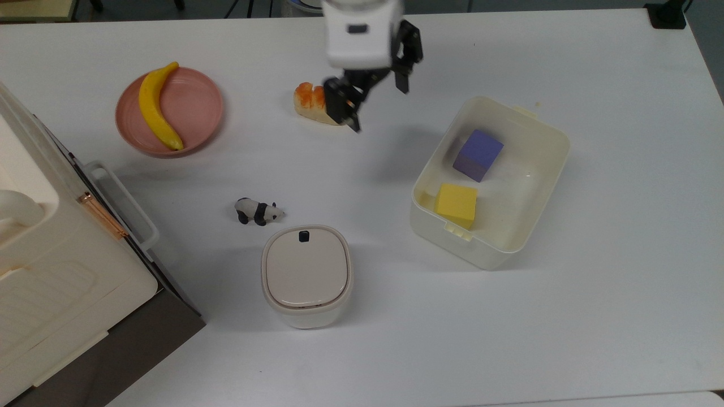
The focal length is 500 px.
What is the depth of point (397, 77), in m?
0.70
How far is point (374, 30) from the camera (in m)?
0.50
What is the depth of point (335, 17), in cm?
50.6
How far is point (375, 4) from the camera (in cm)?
49.8
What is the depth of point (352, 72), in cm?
59.9
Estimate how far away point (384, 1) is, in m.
0.50
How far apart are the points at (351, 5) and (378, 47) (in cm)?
5.0
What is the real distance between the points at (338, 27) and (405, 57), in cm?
19.0
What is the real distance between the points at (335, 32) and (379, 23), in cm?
4.5
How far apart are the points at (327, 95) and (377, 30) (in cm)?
14.0
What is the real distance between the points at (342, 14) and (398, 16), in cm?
6.1
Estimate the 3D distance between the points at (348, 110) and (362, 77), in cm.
5.1
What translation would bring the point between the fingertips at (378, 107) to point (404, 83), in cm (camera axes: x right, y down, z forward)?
3.5, -3.1, -0.9
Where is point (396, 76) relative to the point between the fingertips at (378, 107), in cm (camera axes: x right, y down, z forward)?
2.4, -4.3, -0.7
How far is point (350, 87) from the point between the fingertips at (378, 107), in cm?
7.0
